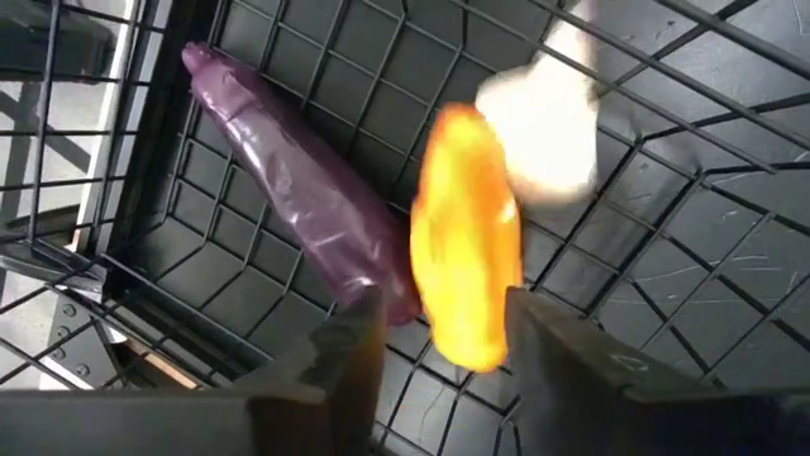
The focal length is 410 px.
My fingers vs the purple eggplant at 298,204: how far apart, left to right? Roughly is fine. Answer in a sentence.
Laterally, the purple eggplant at 298,204 lies away from the gripper tips by 56 millimetres left.
Which one is closer to the fingertips here, the carrot at 471,271 or the white garlic at 543,132? Answer in a sentence.
Between the carrot at 471,271 and the white garlic at 543,132, the closer to the fingers is the carrot.
the depth at the purple eggplant at 298,204? Roughly is fine. Answer in a sentence.
From the lens, the purple eggplant at 298,204 is about 168 millimetres away.
Determine the vertical component, in the gripper camera image, of the purple eggplant at 298,204's offset from the gripper's pointing line. Roughly is fine. Answer in a sentence.
On the wrist cam picture, the purple eggplant at 298,204 is away from where the fingers aim, vertically, by 9 millimetres up.
